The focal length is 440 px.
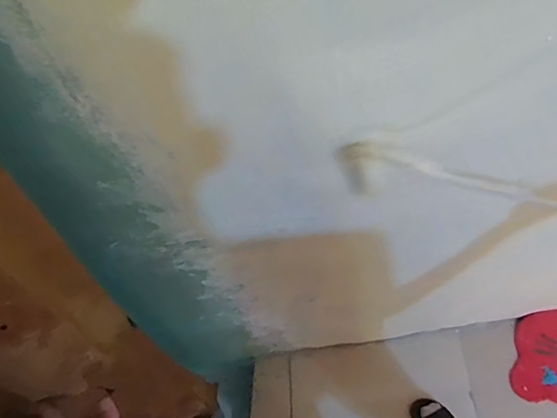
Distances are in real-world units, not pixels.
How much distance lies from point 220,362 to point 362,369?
0.525m

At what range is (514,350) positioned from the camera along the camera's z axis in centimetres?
145.6

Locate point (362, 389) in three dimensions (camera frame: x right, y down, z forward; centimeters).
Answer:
(27.7, 59.2, 145.2)

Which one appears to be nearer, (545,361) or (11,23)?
(11,23)

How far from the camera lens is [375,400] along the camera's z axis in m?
1.430

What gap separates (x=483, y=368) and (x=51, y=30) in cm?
154.5

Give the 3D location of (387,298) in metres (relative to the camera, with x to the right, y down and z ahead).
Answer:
(0.375, 0.305, 1.493)

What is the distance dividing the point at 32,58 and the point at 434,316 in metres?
1.442

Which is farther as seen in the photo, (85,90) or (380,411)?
(380,411)

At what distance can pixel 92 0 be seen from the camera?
328mm

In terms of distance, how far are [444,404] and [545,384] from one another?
13.66 inches

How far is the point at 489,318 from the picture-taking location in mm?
1478

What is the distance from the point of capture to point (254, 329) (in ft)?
4.084

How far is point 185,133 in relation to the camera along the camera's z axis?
464 millimetres

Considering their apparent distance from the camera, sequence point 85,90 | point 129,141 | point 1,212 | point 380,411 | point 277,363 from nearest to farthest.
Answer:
point 1,212 → point 85,90 → point 129,141 → point 380,411 → point 277,363

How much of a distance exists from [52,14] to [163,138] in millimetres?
156

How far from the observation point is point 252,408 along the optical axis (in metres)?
1.518

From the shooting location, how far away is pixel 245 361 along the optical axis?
5.687 ft

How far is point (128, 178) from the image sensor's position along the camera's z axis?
525 mm

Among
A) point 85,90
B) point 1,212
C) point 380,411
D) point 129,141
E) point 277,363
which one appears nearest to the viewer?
point 1,212

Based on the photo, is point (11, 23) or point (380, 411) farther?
point (380, 411)

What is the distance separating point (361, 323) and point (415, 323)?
0.610ft

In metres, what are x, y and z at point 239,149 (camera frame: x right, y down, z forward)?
(-0.042, -0.065, 0.486)
